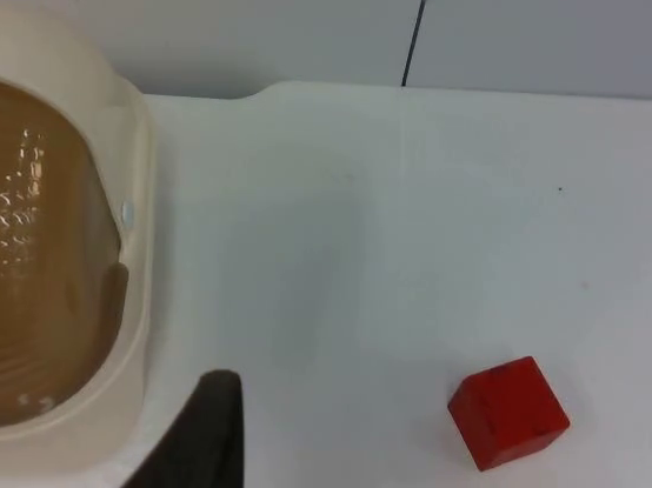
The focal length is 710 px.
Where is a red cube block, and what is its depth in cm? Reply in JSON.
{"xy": [509, 412], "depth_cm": 44.8}
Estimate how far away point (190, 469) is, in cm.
8.2
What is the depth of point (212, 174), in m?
0.62
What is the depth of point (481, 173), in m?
0.63
